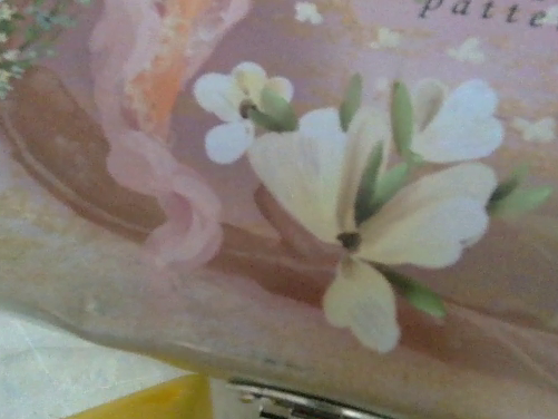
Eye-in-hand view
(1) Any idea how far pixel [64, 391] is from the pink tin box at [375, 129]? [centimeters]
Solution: 12.3 centimeters
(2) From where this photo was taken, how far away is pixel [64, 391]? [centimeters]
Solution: 12.6 centimeters
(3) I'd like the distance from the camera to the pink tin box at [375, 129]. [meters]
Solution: 0.052 meters
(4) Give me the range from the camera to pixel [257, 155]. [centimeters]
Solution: 5.3 centimeters
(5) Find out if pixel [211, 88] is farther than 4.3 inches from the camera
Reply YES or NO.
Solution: NO
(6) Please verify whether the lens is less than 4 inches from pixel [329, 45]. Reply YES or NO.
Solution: YES
